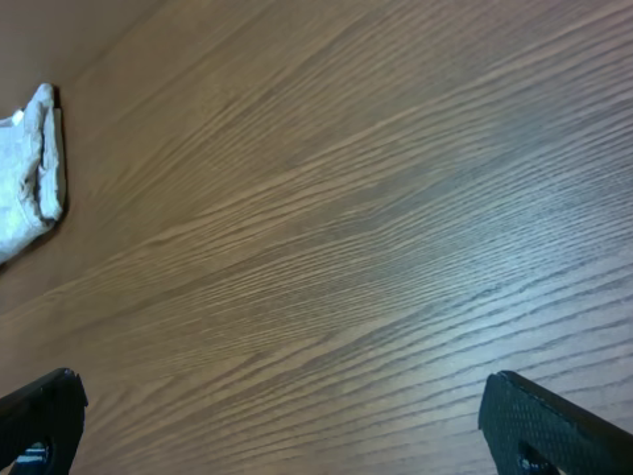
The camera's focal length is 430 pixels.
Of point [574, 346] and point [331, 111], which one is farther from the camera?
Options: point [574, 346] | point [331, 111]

point [331, 111]

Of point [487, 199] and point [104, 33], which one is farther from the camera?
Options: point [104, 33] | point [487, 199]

point [104, 33]

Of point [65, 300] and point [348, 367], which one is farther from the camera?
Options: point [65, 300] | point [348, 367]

point [65, 300]

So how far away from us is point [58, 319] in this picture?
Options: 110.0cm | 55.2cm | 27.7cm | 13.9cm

55.2cm

